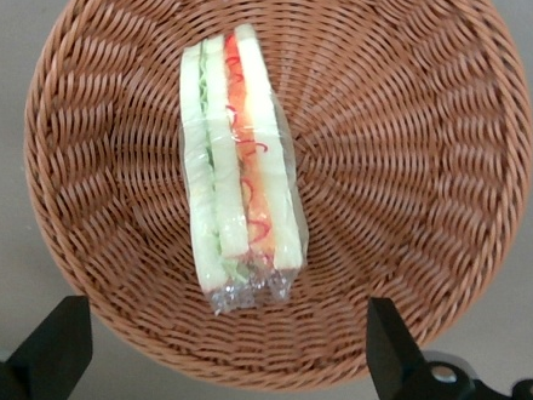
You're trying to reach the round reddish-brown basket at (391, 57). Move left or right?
right
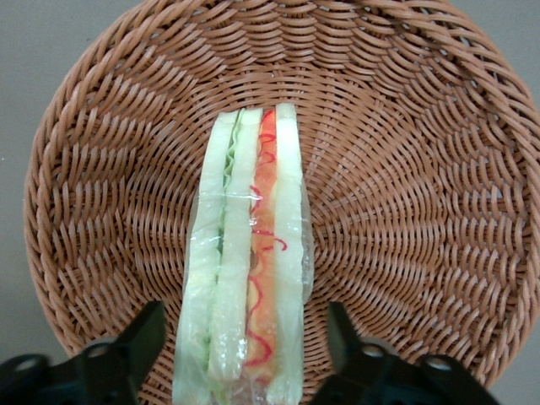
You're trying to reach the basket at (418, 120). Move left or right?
right
